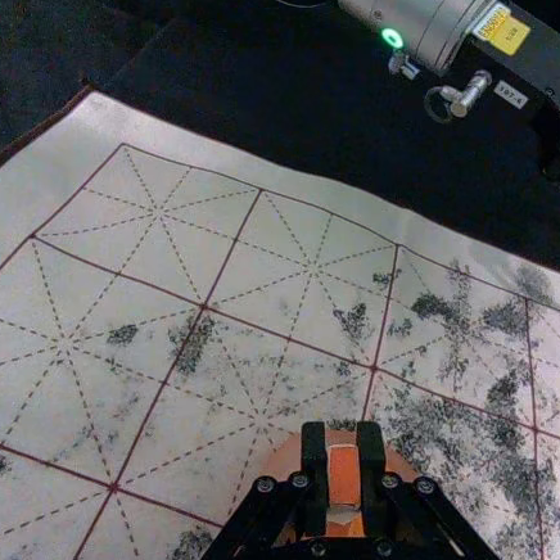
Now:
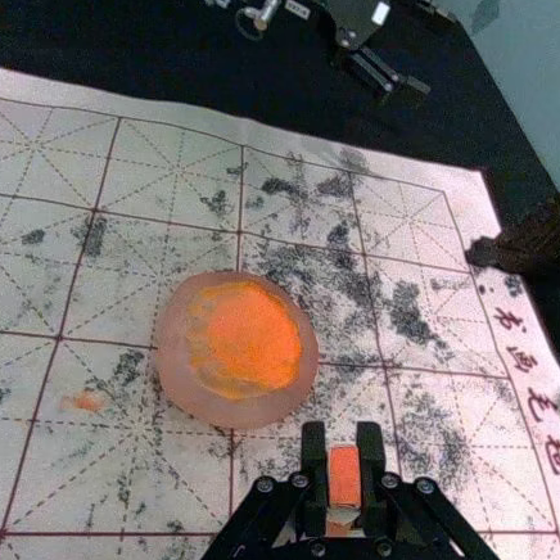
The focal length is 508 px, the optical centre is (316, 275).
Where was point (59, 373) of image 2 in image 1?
[98, 547]
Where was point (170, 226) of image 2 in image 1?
[288, 344]
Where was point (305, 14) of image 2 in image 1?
[519, 103]
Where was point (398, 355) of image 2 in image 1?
out of view
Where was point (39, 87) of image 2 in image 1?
[182, 143]
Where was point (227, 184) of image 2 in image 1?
[371, 296]
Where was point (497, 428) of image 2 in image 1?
out of view
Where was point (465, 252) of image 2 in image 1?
out of view
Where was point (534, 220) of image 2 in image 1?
out of view
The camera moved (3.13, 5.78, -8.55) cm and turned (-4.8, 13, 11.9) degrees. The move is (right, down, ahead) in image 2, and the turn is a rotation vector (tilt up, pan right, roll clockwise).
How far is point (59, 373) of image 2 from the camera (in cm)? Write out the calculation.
Same point in image 1: (98, 547)
Lens distortion: small
Corrected for the turn = (98, 547) rotated by (4.8, -13, -11.9) degrees = (25, 576)
Shift in y = 576 - 373 = 203 px
Pixels from centre = 576 - 275 = 301 px
Depth = (focal length × move down - pixels from centre × move ahead) / shift = (508 × 5.78 - 301 × (-8.55)) / 203 = (2936.24 - (-2573.55)) / 203 = 5509.79 / 203 = 27.1 cm
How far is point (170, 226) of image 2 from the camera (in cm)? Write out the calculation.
Same point in image 1: (288, 344)
Lens distortion: small
Corrected for the turn = (288, 344) rotated by (4.8, -13, -11.9) degrees = (181, 319)
Shift in y = 319 - 226 = 93 px
Pixels from centre = 319 - 275 = 44 px
Depth = (focal length × move down - pixels from centre × move ahead) / shift = (508 × 5.78 - 44 × (-8.55)) / 93 = (2936.24 - (-376.2)) / 93 = 3312.44 / 93 = 35.6 cm
